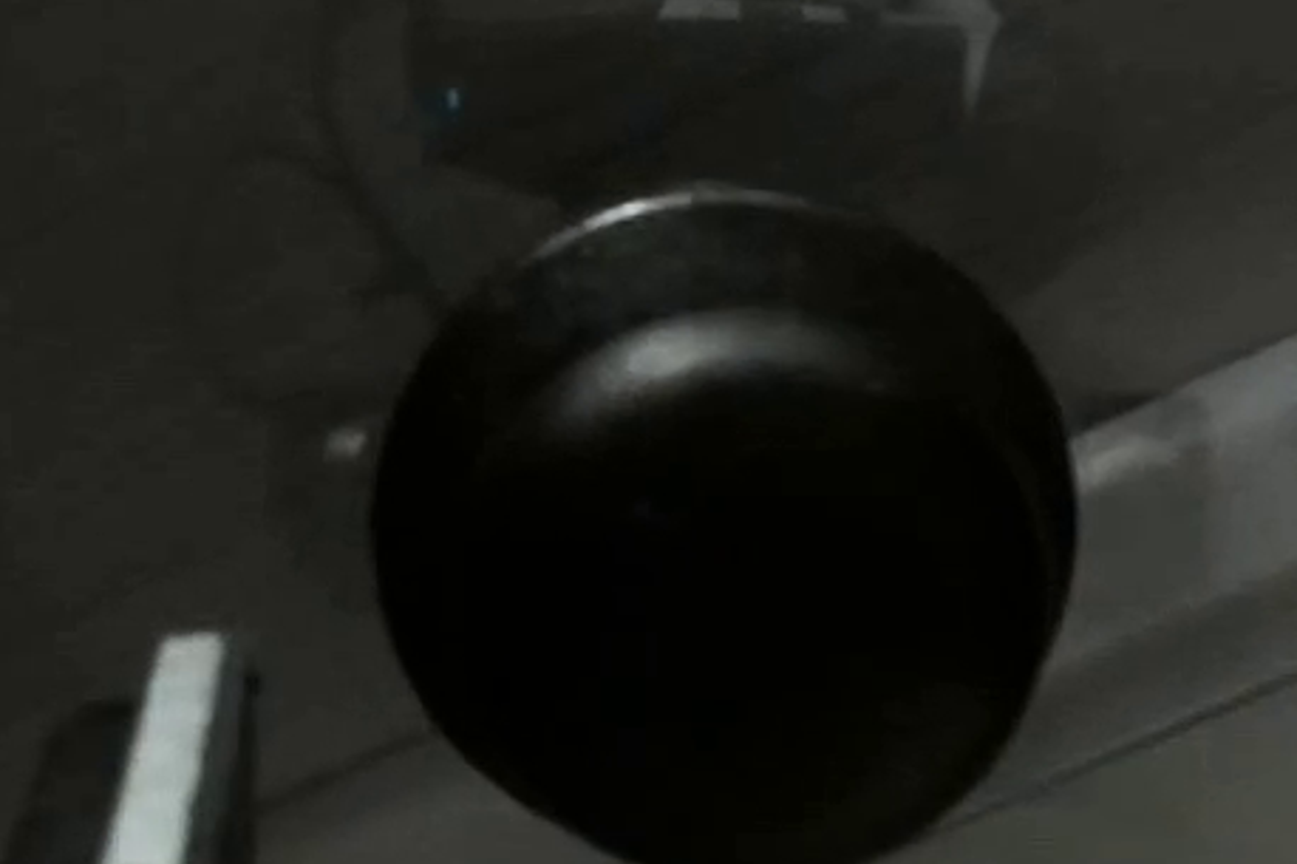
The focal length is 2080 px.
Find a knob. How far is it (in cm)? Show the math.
Location: (717, 562)
Endpoints: (573, 832), (879, 219)
Apparent size = sqrt((879 - 573)^2 + (832 - 219)^2) = 685 px
Actual size: about 5.2 cm
Depth = focal length * actual size / apparent size = 2080 * 5.2 / 685 = 15.8 cm
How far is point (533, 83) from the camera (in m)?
0.22
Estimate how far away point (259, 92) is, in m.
0.22
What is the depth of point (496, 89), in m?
0.22
